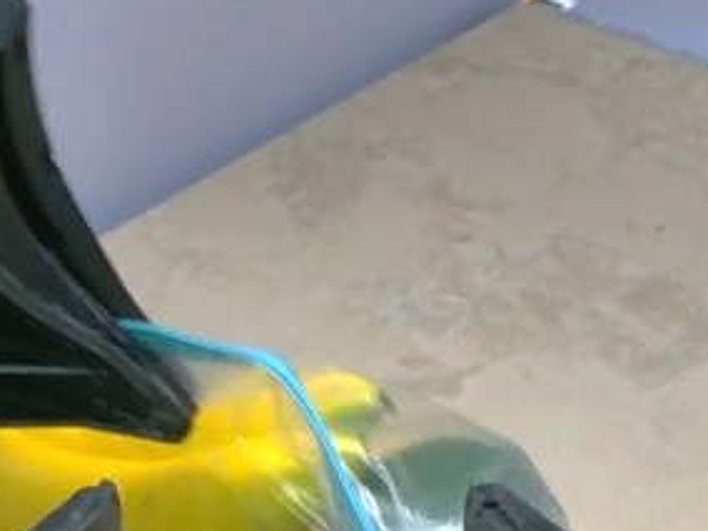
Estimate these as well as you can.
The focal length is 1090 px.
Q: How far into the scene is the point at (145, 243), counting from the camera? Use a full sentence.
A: The point at (145, 243) appears at a camera distance of 786mm.
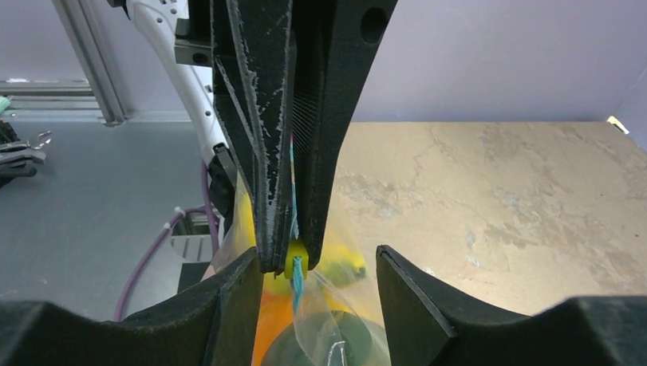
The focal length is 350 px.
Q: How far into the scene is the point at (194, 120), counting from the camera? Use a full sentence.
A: The point at (194, 120) appears at a camera distance of 365mm.
